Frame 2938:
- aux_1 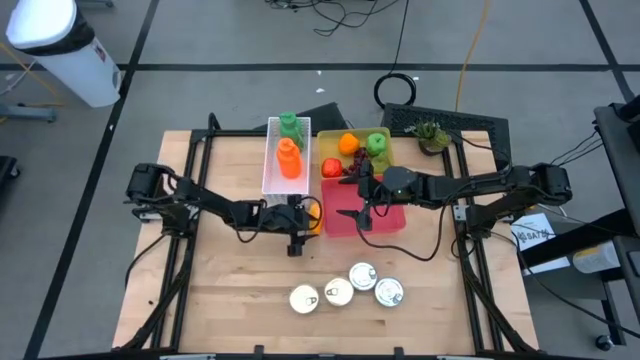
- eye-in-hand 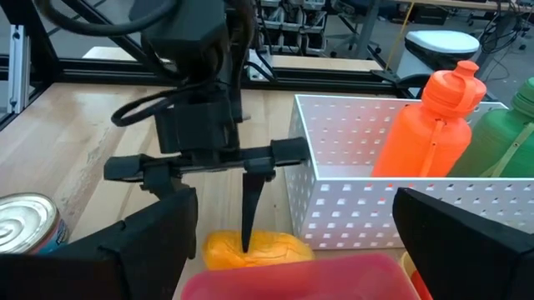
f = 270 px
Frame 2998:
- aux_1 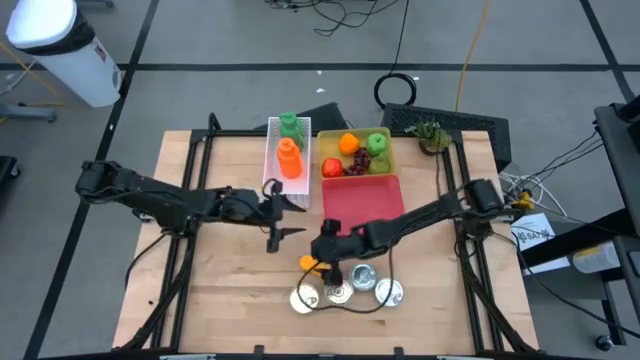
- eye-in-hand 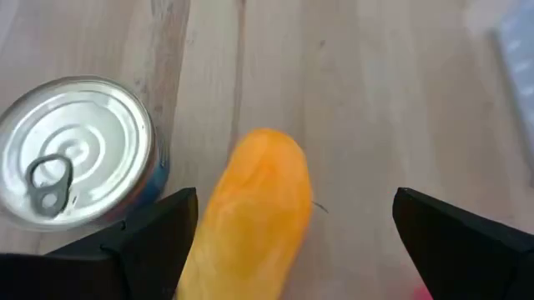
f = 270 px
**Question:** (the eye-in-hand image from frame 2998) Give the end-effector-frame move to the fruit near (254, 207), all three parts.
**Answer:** left: 2 cm, then down: 2 cm, then forward: 2 cm

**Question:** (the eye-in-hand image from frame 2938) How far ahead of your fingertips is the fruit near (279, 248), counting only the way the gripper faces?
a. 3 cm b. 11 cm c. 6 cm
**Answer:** b

